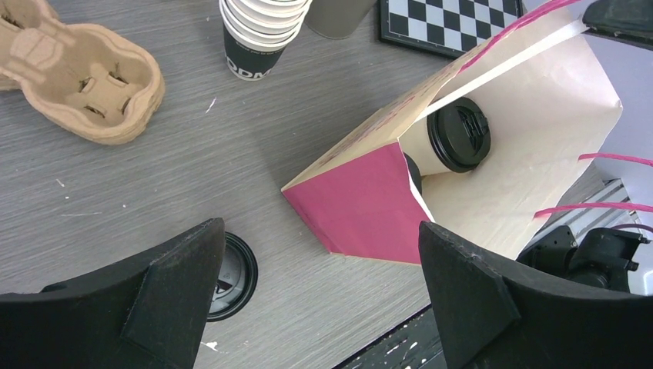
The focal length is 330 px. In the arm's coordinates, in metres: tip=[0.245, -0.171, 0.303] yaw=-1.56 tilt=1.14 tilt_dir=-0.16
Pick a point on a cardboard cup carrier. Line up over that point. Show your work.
Cardboard cup carrier: at (87, 77)
Spot straight below the gripper: (249, 249)
Offset right in the picture ~ -0.181 m
Offset up in the picture ~ 0.178 m
Picture right, in the arm's axes = (cos(yaw), sin(yaw)) = (cos(-1.56), sin(-1.56)) = (0.011, -1.000)
Picture up, in the arm's axes = (-sin(yaw), cos(yaw)) = (1.000, 0.011)
Move = offset right * picture right + offset up * picture up = -0.181 * (0.011, -1.000) + 0.178 * (1.000, 0.011) = (0.176, 0.183) m
Target = tip + move = (0.245, -0.171) + (0.176, 0.183) = (0.421, 0.012) m
Length of the move = sqrt(0.176**2 + 0.183**2) = 0.254 m
Lined up before the move (within 0.02 m)? 0.254 >= 0.02, so no
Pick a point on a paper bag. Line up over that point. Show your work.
Paper bag: at (531, 76)
Spot straight below the gripper: (249, 249)
Offset right in the picture ~ 0.231 m
Offset up in the picture ~ 0.159 m
Picture right, in the arm's axes = (cos(yaw), sin(yaw)) = (cos(-1.56), sin(-1.56)) = (0.011, -1.000)
Picture up, in the arm's axes = (-sin(yaw), cos(yaw)) = (1.000, 0.011)
Move = offset right * picture right + offset up * picture up = 0.231 * (0.011, -1.000) + 0.159 * (1.000, 0.011) = (0.162, -0.229) m
Target = tip + move = (0.245, -0.171) + (0.162, -0.229) = (0.407, -0.400) m
Length of the move = sqrt(0.162**2 + (-0.229)**2) = 0.281 m
Lined up before the move (within 0.02 m)? 0.281 >= 0.02, so no
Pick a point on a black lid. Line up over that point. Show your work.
Black lid: at (457, 124)
Spot straight below the gripper: (249, 249)
Offset right in the picture ~ 0.201 m
Offset up in the picture ~ 0.134 m
Picture right, in the arm's axes = (cos(yaw), sin(yaw)) = (cos(-1.56), sin(-1.56)) = (0.011, -1.000)
Picture up, in the arm's axes = (-sin(yaw), cos(yaw)) = (1.000, 0.011)
Move = offset right * picture right + offset up * picture up = 0.201 * (0.011, -1.000) + 0.134 * (1.000, 0.011) = (0.136, -0.200) m
Target = tip + move = (0.245, -0.171) + (0.136, -0.200) = (0.381, -0.371) m
Length of the move = sqrt(0.136**2 + (-0.200)**2) = 0.242 m
Lined up before the move (within 0.02 m)? 0.242 >= 0.02, so no
